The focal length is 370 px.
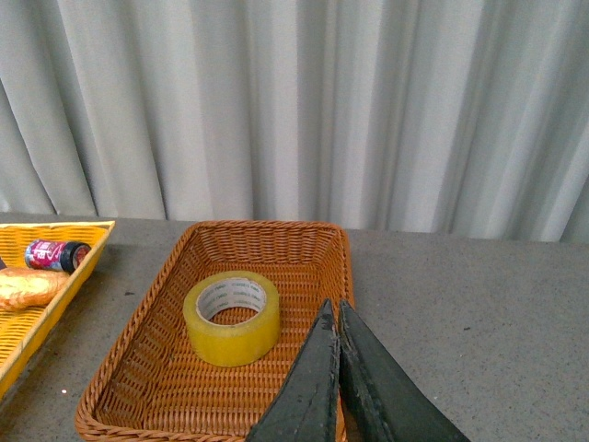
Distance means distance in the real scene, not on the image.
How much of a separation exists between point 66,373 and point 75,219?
397 mm

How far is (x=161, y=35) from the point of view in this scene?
0.56 meters

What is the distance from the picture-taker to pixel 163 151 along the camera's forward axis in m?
0.67

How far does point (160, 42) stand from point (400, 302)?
0.54m

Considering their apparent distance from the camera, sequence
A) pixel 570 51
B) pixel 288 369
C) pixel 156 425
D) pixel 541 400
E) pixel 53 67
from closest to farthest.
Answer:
pixel 288 369
pixel 156 425
pixel 541 400
pixel 570 51
pixel 53 67

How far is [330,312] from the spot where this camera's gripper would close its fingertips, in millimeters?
11

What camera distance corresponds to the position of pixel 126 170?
0.67m

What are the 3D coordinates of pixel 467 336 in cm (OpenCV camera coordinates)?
(21.8, 14.1, 46.2)

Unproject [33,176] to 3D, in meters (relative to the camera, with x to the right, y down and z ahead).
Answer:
(-0.505, -0.095, 0.701)

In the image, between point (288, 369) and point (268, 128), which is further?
point (268, 128)

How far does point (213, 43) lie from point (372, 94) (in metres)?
0.25

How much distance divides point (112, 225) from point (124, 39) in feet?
0.95

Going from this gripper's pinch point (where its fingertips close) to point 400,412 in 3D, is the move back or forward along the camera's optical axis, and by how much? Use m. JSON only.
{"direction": "back", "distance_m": 0.039}

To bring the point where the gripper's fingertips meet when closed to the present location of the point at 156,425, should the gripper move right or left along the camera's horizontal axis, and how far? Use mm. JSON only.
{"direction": "left", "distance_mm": 142}

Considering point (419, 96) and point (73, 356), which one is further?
point (419, 96)

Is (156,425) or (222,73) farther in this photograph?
(222,73)

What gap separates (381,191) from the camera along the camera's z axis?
688mm

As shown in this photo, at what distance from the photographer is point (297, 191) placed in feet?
2.19

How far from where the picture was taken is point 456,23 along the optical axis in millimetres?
522

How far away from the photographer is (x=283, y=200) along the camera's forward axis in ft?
2.26

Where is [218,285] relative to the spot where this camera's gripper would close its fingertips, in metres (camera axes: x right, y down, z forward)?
(-0.104, 0.053, 0.360)

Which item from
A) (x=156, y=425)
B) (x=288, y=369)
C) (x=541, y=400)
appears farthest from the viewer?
(x=541, y=400)

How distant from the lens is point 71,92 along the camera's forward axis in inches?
24.36

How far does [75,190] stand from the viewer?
27.73 inches

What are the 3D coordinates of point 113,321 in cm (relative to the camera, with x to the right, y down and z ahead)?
(-24.4, 13.0, 49.0)

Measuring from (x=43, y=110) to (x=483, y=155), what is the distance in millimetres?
757

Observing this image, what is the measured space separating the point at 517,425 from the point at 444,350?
4.06 inches
